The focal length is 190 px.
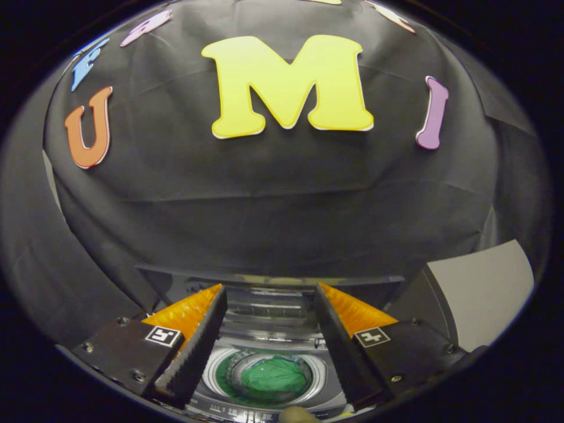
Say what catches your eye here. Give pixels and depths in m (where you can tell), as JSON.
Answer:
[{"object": "black cloth wall", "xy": [269, 200], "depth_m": 0.485}, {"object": "top-loading washing machine", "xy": [269, 329]}, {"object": "green garment", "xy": [274, 377]}, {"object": "lid", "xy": [269, 281]}, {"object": "light grey panel", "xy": [480, 288]}]

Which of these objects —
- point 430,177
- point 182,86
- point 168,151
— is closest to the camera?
point 182,86

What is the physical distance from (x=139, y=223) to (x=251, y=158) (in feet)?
1.49

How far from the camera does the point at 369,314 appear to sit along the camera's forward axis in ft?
0.30

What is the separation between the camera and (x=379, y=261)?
0.65 meters

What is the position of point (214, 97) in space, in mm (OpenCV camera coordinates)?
(-144, -290, 322)

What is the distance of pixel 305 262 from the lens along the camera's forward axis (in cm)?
62.5

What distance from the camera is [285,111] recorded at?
355 millimetres

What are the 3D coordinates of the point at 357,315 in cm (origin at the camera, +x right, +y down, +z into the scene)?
(4.8, 7.4, 9.5)

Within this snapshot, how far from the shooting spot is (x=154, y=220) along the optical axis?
1.636 feet

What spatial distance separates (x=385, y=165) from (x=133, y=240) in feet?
2.89

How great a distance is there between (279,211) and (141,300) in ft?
3.19

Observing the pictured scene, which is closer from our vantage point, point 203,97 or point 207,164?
point 203,97

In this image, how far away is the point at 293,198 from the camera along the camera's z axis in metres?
0.49

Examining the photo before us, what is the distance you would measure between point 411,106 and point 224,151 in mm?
519

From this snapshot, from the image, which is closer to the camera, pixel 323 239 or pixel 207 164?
pixel 207 164

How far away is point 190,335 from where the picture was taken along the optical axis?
0.226ft

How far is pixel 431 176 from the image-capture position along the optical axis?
45.9cm
